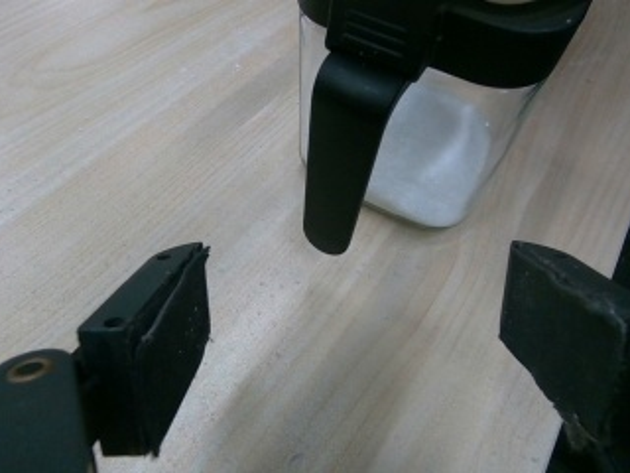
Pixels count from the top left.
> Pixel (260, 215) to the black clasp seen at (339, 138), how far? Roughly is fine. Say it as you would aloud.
Seven centimetres.
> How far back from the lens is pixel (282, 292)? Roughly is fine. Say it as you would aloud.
Fifteen centimetres.
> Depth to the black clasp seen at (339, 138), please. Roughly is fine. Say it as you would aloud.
Ten centimetres.
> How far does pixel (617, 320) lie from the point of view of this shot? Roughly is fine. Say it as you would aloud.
Six centimetres.
